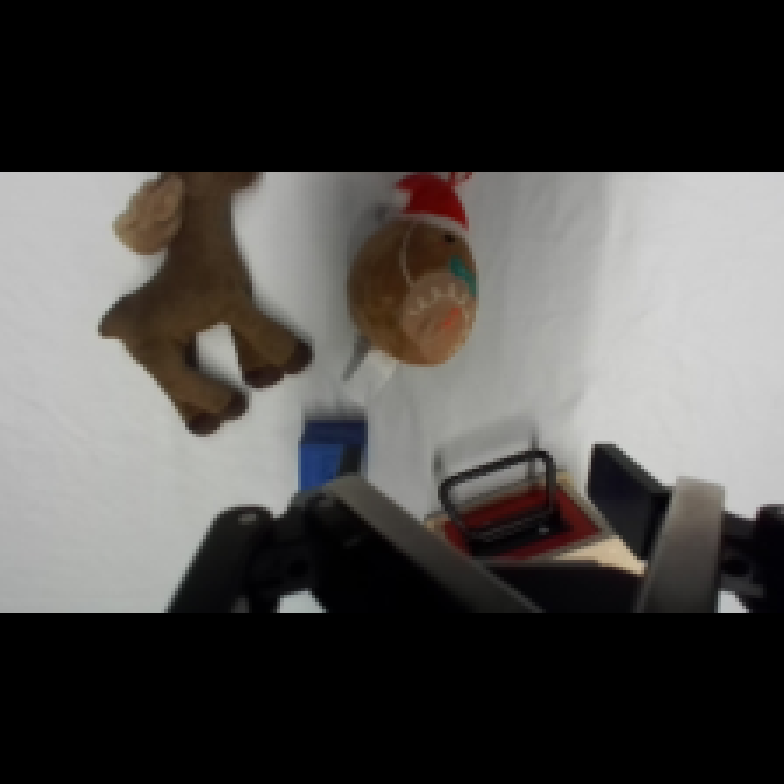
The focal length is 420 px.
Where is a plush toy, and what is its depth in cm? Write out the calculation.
Pixel: (201, 281)
Edges: (102, 331), (249, 285)
Apparent span = sqrt((249 - 102)^2 + (331 - 285)^2) = 154 px
Physical span ≈ 11.3 cm
Depth = focal length * physical span / apparent span = 420 * 11.3 / 154 = 30.8 cm
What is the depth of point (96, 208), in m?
0.327
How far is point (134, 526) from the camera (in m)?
0.408
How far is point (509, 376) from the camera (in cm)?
39.5
